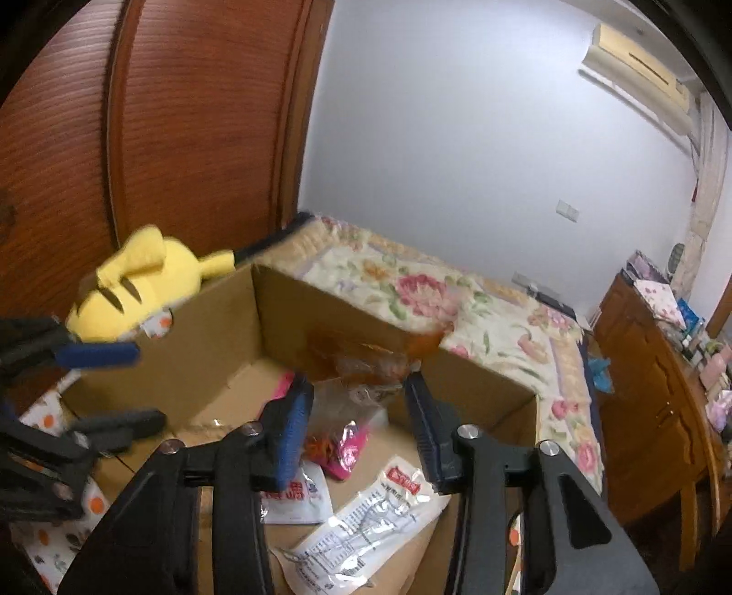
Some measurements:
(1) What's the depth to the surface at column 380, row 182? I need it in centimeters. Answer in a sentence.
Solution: The camera is separated from the surface at column 380, row 182 by 190cm.
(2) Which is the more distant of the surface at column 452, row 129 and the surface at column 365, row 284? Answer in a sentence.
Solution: Comparing how far the surface at column 452, row 129 and the surface at column 365, row 284 are from the camera, the farther is the surface at column 452, row 129.
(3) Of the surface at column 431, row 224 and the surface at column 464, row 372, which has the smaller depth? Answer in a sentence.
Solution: Checking the surface at column 431, row 224 against the surface at column 464, row 372, the one with less depth is the surface at column 464, row 372.
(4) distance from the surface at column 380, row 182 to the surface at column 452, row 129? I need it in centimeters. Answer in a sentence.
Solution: The distance separating the surface at column 380, row 182 and the surface at column 452, row 129 is roughly 65cm.
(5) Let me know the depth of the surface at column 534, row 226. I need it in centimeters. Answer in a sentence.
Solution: From where the picture was taken, the surface at column 534, row 226 is about 158cm away.
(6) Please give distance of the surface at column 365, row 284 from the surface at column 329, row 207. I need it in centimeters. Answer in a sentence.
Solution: The real-world distance between the surface at column 365, row 284 and the surface at column 329, row 207 is approximately 137cm.
